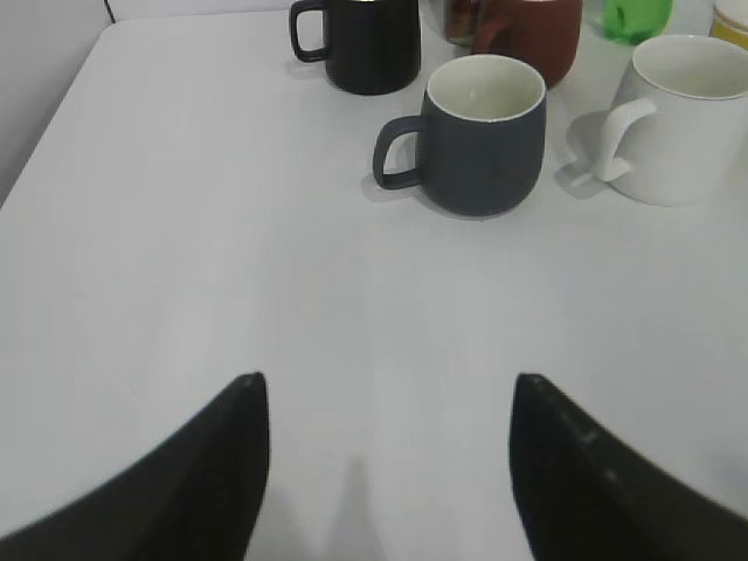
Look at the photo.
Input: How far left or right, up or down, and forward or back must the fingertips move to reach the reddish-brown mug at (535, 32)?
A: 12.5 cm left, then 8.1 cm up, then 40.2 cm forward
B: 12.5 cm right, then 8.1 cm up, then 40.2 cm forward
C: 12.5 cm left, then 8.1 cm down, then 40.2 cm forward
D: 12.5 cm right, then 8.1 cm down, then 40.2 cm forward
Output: B
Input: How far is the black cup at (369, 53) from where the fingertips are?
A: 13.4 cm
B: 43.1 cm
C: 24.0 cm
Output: B
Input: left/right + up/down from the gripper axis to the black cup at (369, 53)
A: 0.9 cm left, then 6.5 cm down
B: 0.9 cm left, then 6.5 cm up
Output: B
